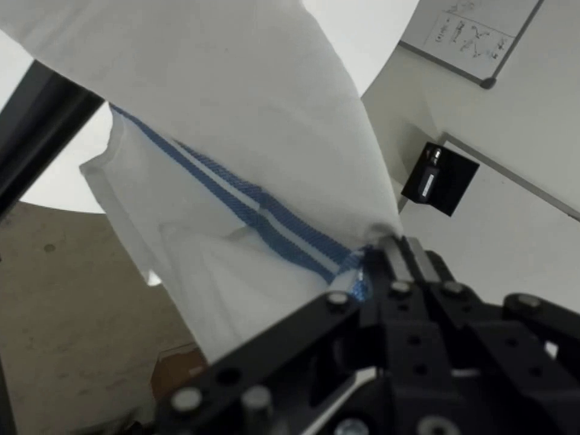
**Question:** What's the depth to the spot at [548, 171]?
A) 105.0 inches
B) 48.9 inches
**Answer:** B) 48.9 inches

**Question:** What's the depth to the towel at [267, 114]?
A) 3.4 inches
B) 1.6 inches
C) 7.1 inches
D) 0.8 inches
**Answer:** C) 7.1 inches

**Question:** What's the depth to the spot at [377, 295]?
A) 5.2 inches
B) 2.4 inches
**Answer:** A) 5.2 inches

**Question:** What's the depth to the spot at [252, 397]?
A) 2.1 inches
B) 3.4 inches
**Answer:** B) 3.4 inches

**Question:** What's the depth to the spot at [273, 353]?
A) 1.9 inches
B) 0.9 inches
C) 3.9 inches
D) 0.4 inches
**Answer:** C) 3.9 inches

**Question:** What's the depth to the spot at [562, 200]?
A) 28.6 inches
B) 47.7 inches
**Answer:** B) 47.7 inches

